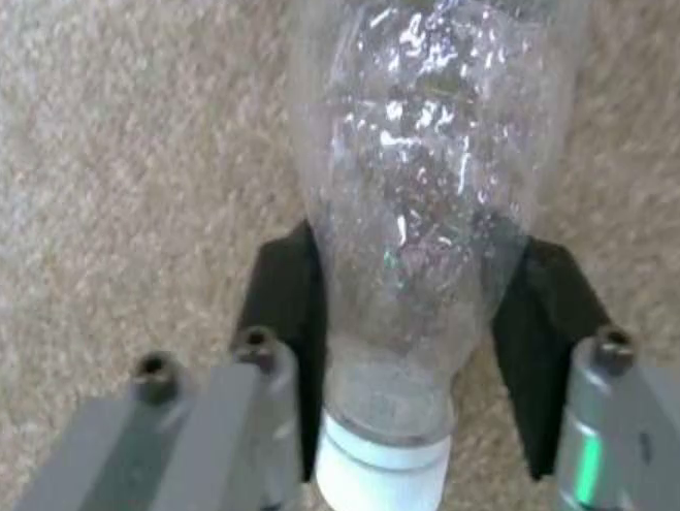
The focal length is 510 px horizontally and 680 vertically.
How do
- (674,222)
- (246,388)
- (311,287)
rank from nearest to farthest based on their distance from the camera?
(246,388)
(311,287)
(674,222)

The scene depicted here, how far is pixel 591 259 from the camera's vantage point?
0.131 metres

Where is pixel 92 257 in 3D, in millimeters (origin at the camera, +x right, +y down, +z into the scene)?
(-76, 0, 157)

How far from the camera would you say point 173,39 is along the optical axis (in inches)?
5.83

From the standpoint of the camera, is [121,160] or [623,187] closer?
[623,187]

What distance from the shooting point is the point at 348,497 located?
118mm

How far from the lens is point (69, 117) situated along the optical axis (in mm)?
155

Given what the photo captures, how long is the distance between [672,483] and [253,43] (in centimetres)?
12.5

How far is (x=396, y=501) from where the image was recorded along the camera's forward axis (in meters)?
0.116

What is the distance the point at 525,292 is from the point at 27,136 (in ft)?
0.491

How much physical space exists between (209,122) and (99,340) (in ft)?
0.202

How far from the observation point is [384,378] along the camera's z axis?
0.358 feet

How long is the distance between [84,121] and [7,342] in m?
0.059

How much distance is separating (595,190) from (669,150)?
20 millimetres

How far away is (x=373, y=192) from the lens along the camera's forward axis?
0.097m

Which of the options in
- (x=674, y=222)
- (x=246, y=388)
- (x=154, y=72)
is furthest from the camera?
(x=154, y=72)

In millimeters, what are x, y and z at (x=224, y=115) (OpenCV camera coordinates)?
(-33, -31, 147)

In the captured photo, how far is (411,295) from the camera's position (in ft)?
0.332

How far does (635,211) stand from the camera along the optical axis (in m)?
0.128

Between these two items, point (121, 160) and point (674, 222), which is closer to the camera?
point (674, 222)

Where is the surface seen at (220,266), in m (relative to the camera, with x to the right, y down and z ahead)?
(-0.035, 0.002, 0.149)

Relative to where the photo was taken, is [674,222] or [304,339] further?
[674,222]
